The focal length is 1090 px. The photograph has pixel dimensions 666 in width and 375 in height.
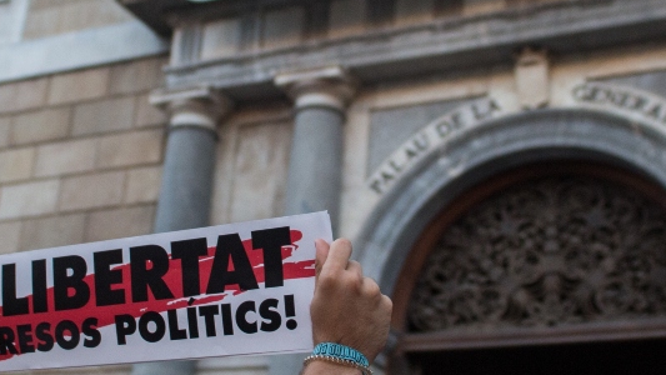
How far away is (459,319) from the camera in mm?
8373

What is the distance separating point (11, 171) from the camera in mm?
10536

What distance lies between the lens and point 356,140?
8.93 meters

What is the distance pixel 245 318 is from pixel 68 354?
47 cm

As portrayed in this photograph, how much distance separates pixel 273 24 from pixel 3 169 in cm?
313

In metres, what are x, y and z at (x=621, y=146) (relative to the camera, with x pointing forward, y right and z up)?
(7.77, 2.10, 0.30)

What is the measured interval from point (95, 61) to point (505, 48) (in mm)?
4178

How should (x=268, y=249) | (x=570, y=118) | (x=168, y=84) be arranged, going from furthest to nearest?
(x=168, y=84) → (x=570, y=118) → (x=268, y=249)

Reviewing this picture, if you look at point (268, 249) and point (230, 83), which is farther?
point (230, 83)

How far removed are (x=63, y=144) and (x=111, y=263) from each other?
318 inches

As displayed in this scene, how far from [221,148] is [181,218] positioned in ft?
2.77

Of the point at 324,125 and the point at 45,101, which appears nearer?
the point at 324,125

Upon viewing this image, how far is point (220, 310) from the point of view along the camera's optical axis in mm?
2414

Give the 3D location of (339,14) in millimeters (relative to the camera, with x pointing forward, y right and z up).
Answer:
(9016, 57, 1427)

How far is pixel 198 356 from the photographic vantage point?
92.5 inches

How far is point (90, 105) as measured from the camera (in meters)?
10.4

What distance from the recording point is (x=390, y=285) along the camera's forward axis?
8.38m

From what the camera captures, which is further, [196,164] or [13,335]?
[196,164]

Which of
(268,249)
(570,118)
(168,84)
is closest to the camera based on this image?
(268,249)

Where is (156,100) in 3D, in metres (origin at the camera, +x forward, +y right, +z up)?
(9.52, -1.49, 0.74)

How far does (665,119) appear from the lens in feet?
25.2

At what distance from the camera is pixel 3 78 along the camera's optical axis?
36.1 feet

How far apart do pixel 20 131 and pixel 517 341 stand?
17.6 feet
